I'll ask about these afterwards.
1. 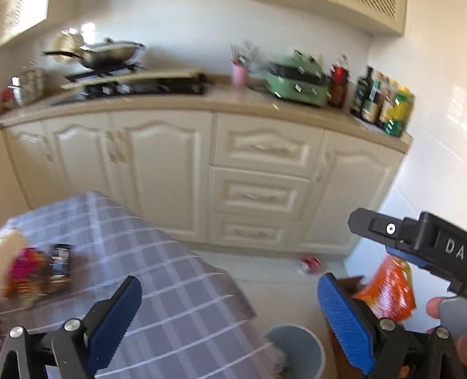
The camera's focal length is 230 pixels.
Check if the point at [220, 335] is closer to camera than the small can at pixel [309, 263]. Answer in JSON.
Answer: {"result": true}
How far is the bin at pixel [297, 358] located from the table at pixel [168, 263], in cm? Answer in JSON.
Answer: {"result_cm": 74.1}
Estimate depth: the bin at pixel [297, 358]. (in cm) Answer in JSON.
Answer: {"result_cm": 65.8}
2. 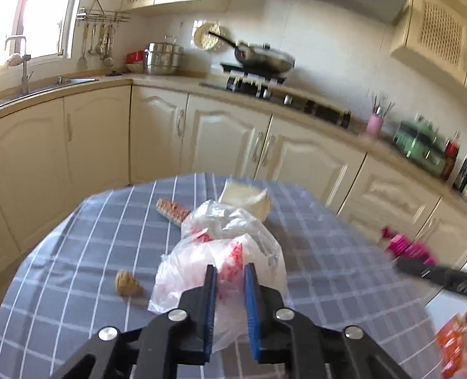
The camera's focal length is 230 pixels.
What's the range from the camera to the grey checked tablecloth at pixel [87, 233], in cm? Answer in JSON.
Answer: {"result_cm": 24.1}
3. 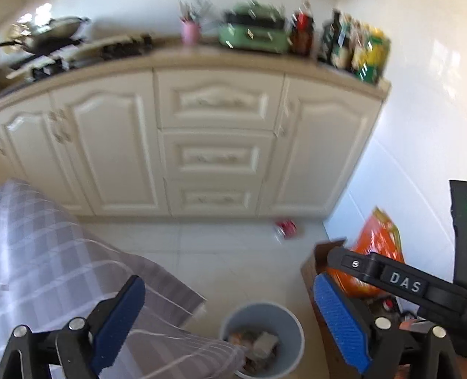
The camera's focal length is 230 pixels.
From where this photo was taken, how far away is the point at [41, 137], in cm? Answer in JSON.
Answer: {"result_cm": 65.8}
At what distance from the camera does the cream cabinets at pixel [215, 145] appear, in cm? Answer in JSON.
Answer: {"result_cm": 80.7}
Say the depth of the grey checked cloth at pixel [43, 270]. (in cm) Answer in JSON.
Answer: {"result_cm": 15.9}
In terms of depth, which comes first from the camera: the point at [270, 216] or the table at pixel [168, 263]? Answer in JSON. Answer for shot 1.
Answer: {"result": "table at pixel [168, 263]"}
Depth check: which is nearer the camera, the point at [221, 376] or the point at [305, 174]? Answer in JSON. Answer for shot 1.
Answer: {"result": "point at [221, 376]"}
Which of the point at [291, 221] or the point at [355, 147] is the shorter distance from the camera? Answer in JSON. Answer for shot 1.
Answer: {"result": "point at [355, 147]"}
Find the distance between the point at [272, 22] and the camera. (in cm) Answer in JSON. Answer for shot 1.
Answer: {"result_cm": 98.4}
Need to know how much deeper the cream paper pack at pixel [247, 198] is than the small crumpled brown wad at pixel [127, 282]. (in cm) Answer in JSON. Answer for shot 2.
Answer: {"result_cm": 10.3}
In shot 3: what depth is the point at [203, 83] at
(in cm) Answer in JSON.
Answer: {"result_cm": 64.6}
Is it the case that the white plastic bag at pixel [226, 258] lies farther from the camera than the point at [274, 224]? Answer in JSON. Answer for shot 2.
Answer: {"result": false}
